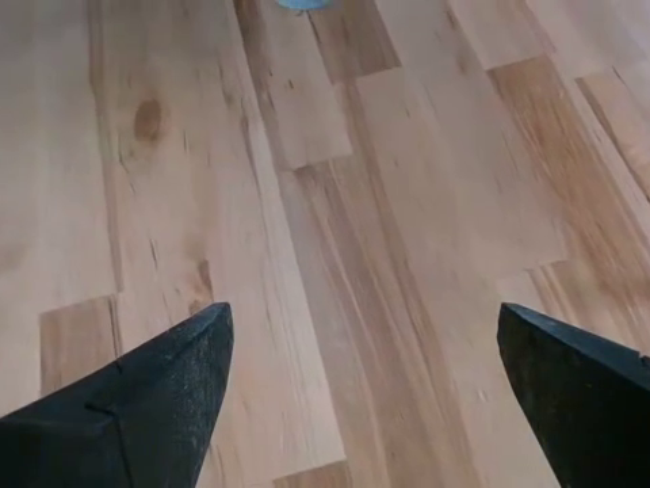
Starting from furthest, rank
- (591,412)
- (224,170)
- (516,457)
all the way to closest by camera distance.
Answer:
(224,170) → (516,457) → (591,412)

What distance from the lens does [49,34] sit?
29.2 centimetres

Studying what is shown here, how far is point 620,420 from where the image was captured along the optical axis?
0.068m

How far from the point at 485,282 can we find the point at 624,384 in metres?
0.142

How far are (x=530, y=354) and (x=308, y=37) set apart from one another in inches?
9.46

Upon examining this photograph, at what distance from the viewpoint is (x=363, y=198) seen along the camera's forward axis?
8.97 inches

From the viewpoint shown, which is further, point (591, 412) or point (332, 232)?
point (332, 232)

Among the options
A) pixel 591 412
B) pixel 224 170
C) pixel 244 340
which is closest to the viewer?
pixel 591 412

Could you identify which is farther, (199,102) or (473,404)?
(199,102)

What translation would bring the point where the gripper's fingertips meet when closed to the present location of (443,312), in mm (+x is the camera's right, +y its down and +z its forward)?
(43, 13, 94)

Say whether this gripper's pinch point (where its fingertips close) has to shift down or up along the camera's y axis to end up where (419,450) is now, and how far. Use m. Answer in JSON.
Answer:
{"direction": "down", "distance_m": 0.068}

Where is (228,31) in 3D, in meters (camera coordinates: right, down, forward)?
(-0.061, -0.135, 0.279)

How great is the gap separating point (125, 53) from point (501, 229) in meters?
0.251

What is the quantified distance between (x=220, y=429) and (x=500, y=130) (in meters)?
0.204

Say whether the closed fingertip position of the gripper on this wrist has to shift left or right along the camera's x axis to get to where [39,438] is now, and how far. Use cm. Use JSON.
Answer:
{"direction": "left", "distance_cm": 4.1}

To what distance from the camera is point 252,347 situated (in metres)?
0.205

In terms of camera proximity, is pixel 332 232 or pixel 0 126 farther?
pixel 0 126

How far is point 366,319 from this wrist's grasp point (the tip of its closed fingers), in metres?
0.098

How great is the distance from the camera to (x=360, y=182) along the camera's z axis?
0.759 feet

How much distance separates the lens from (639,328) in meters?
0.192

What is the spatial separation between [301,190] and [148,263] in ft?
0.285

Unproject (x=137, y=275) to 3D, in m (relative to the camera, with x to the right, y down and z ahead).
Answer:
(-0.095, 0.016, 0.223)

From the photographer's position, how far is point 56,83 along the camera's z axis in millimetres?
276

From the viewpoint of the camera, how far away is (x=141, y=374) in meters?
0.069

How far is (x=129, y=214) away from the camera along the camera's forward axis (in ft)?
0.776

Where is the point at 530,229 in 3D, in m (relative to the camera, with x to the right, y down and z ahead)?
(0.100, -0.007, 0.214)

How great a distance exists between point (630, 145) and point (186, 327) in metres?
0.241
